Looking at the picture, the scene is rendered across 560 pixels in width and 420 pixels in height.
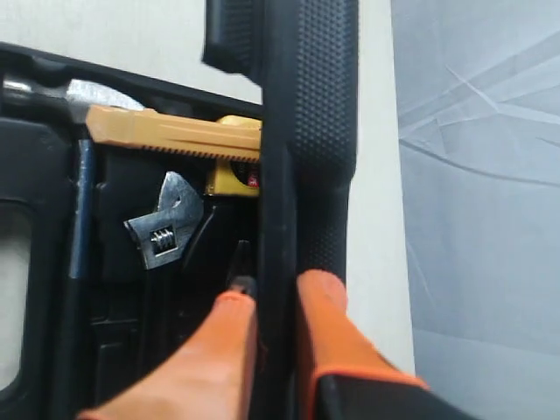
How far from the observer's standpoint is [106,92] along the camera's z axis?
24.9 cm

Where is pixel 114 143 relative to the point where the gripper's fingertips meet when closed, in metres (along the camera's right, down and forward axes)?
(-0.091, -0.059, 0.122)

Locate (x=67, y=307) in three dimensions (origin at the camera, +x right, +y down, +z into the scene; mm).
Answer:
(-114, 62, 235)

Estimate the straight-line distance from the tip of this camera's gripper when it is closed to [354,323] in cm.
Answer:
29.0

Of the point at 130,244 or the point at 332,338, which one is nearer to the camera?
the point at 332,338

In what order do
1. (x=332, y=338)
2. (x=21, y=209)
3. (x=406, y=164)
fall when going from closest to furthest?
(x=332, y=338) → (x=21, y=209) → (x=406, y=164)

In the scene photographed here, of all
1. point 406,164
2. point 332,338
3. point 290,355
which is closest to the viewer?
point 332,338

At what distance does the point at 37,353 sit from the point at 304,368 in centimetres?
19.0

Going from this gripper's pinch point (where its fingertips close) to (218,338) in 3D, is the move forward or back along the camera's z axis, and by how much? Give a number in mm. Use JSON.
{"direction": "back", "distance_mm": 37}

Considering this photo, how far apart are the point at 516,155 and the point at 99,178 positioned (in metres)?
0.41

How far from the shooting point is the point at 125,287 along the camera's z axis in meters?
0.26

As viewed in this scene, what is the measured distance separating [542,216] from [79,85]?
43.0 cm

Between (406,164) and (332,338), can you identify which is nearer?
(332,338)

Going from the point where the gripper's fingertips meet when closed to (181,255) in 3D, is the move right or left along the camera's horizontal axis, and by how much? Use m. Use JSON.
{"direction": "left", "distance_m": 0.061}

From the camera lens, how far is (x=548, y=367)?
42.0cm

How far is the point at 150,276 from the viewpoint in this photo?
263mm

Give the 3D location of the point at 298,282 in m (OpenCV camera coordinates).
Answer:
(0.005, 0.023, 0.112)

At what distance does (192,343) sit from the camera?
0.08 m

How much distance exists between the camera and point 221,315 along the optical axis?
0.302 feet

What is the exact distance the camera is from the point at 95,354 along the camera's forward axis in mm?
245

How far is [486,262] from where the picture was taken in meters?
0.48

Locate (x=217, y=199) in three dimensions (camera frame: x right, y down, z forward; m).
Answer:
(-0.041, 0.005, 0.286)

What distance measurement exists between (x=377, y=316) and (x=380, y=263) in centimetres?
5.0

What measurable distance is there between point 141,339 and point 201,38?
0.702 ft

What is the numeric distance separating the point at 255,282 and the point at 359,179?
32.3 centimetres

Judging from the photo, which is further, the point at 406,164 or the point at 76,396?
the point at 406,164

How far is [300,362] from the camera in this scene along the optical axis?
105 mm
